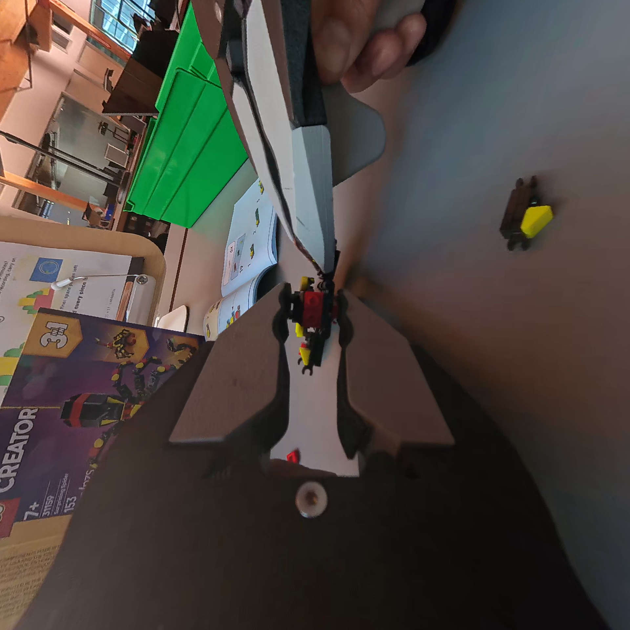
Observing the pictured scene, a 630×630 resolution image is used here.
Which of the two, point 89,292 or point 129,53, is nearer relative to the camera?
point 89,292

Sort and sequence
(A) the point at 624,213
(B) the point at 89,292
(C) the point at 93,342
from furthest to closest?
(B) the point at 89,292
(C) the point at 93,342
(A) the point at 624,213

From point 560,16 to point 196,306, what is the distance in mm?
388

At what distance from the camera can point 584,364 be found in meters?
0.08

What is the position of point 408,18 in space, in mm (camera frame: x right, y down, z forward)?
(44, -139, 124)

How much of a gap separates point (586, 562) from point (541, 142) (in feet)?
0.45

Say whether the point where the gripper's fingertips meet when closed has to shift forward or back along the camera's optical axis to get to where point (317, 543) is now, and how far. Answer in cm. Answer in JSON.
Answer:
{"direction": "back", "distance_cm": 10.8}

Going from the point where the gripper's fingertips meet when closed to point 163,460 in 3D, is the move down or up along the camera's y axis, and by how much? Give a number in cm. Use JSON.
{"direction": "down", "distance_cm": 4.8}

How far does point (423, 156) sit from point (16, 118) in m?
7.88

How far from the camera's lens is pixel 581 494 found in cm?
7.5

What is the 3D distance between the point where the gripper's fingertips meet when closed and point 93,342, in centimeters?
20.4

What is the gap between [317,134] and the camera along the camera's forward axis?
0.10 metres

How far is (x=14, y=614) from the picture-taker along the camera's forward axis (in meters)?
0.15

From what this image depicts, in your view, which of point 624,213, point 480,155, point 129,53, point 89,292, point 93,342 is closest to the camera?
point 624,213

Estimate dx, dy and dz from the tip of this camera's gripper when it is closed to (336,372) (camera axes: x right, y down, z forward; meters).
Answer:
(0.013, 0.048, 0.000)

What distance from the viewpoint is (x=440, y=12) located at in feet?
0.43

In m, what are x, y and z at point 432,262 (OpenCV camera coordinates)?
(0.055, -0.024, 0.124)

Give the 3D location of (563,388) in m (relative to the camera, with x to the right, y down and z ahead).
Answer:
(0.077, 0.023, 0.082)

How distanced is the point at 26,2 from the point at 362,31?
881.0 centimetres

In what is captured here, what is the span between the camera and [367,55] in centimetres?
12.7

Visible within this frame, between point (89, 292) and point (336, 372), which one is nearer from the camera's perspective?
point (336, 372)

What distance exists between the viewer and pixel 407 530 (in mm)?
46

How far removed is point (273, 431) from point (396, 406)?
0.03 m

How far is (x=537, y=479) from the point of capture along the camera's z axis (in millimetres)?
82

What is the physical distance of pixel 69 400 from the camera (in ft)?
0.66

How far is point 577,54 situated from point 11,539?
375mm
